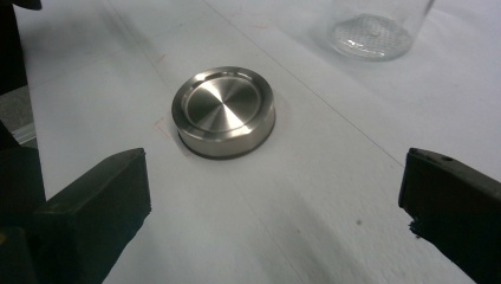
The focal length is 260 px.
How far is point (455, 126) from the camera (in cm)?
17.5
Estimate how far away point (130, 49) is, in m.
0.257
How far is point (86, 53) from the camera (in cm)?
25.7
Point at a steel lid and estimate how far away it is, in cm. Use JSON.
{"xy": [223, 109], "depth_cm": 17.7}
